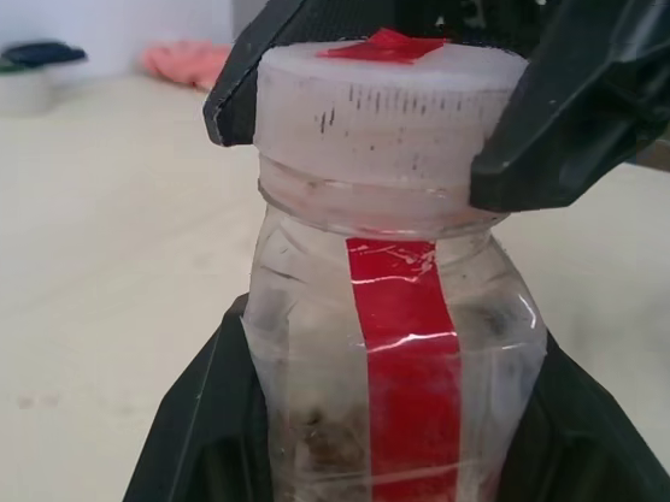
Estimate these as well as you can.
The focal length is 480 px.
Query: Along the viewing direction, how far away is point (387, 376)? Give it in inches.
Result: 2in, roughly.
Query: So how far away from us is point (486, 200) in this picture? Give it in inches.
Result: Approximately 2in.
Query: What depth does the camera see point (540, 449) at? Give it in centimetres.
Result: 6cm from the camera.
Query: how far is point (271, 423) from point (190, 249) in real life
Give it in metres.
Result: About 0.28m apart.
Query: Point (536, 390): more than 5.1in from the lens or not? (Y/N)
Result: N
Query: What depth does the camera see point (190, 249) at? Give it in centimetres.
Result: The depth is 33cm.
